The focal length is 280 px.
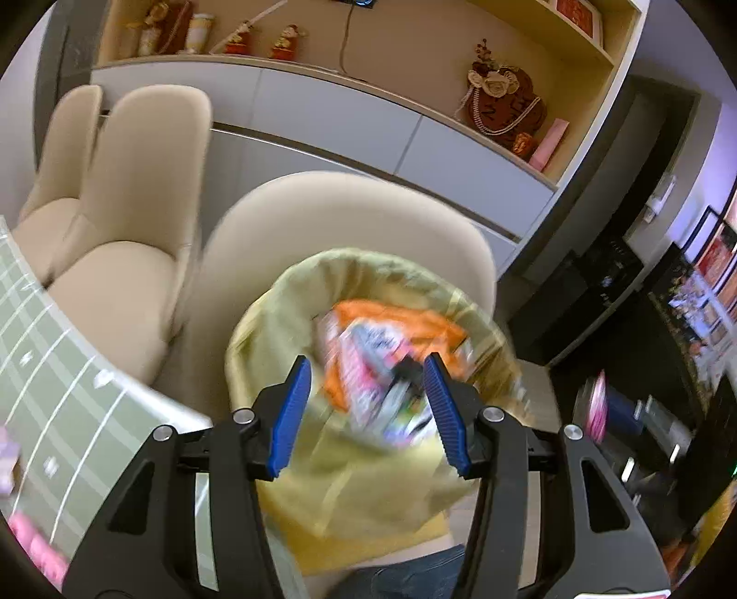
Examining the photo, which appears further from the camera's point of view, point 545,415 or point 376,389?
point 545,415

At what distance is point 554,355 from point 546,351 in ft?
0.315

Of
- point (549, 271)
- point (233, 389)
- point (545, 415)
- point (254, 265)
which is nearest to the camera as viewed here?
point (233, 389)

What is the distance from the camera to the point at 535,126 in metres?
0.696

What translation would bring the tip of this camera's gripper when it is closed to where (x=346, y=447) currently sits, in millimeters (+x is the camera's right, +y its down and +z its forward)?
(-11, 51, 10)

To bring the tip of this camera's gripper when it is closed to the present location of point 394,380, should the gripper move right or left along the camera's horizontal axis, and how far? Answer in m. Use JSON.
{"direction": "right", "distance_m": 0.022}

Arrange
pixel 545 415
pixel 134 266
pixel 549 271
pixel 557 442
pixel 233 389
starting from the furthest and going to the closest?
pixel 549 271, pixel 545 415, pixel 134 266, pixel 233 389, pixel 557 442

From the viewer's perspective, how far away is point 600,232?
1926mm

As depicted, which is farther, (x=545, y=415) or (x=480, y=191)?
(x=545, y=415)

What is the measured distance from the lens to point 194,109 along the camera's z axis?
451mm

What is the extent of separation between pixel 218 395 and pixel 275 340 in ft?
0.534

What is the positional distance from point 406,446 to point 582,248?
2.899 m

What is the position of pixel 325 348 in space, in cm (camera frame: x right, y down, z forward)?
(-3.2, 4.4, 22.0)

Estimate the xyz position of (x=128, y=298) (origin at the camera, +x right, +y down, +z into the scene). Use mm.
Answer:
(-593, 12, 523)

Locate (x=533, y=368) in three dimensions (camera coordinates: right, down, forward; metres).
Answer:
(1.094, 0.490, 1.566)

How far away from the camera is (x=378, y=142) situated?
24.10 inches

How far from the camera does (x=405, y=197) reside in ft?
0.962

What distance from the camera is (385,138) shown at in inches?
23.75

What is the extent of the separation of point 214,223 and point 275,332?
0.808 m

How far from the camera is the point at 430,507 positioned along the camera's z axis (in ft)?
0.469

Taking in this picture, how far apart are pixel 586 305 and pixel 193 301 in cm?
174.1

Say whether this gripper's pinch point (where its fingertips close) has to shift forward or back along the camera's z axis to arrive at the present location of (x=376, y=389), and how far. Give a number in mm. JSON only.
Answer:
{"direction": "forward", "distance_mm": 68}

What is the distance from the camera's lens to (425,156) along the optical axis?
619 millimetres

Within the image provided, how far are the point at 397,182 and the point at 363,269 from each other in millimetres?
471

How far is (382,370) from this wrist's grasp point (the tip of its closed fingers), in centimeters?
8.3

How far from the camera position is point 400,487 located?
12.7cm
